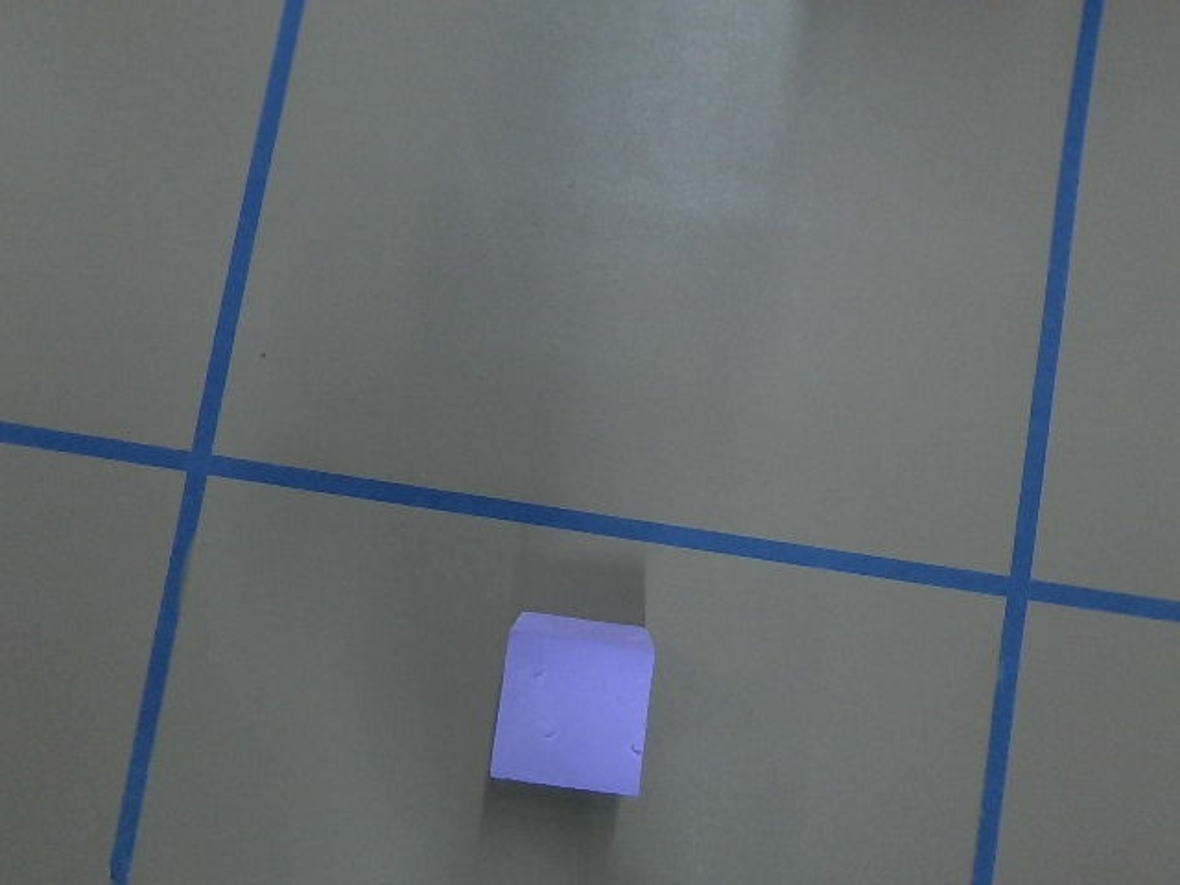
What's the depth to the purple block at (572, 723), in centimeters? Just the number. 34.5
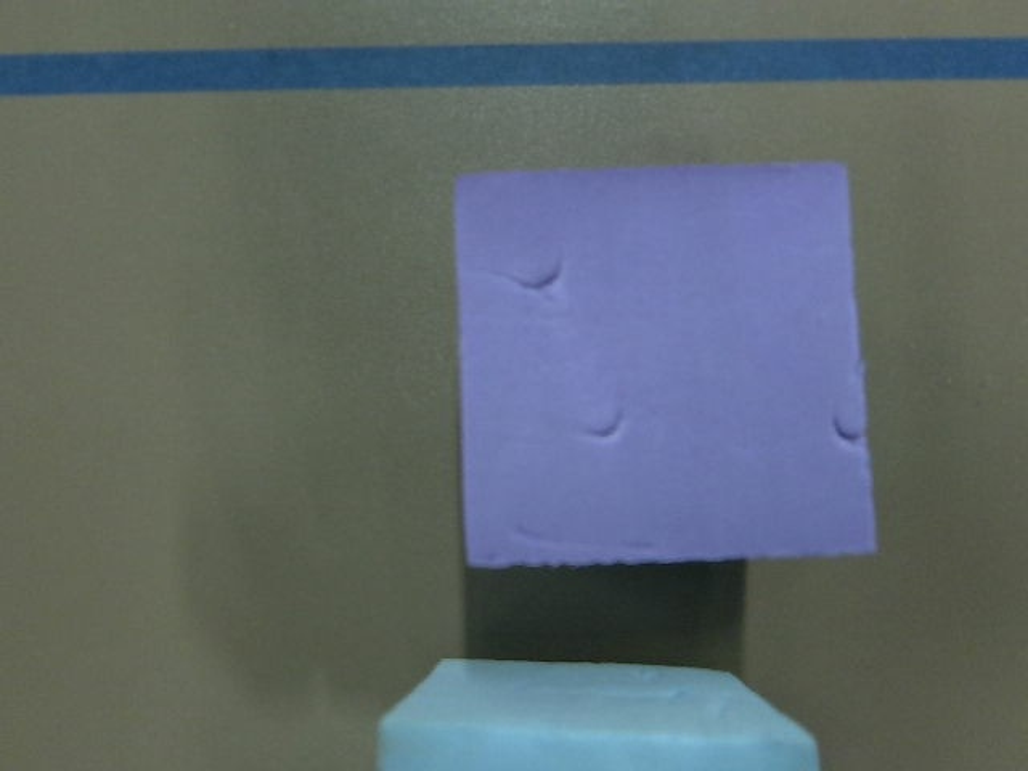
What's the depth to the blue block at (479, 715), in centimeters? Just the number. 11.0
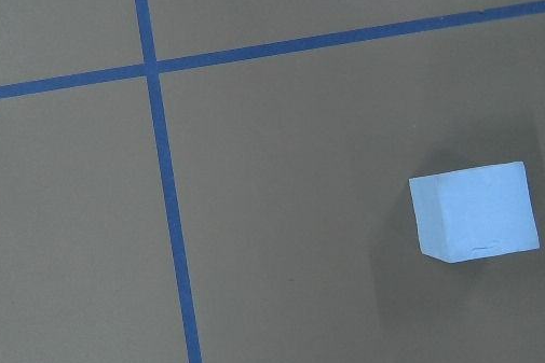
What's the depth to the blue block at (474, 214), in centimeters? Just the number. 33.1
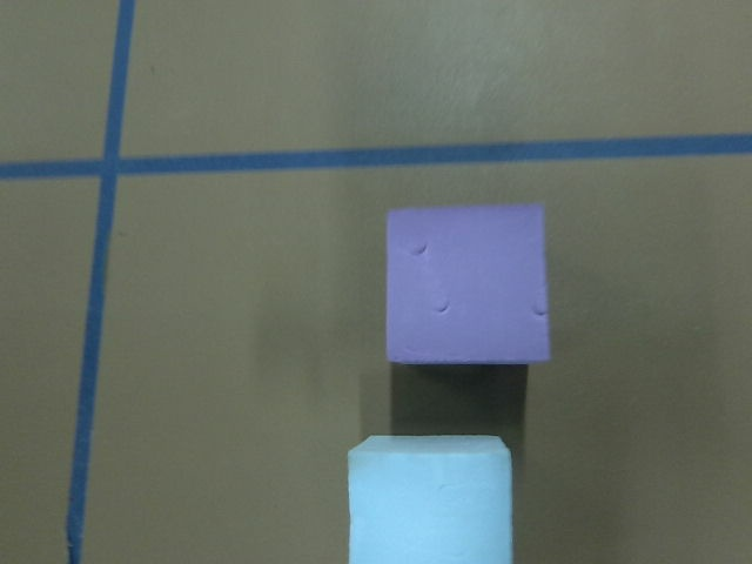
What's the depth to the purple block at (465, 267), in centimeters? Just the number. 21.3
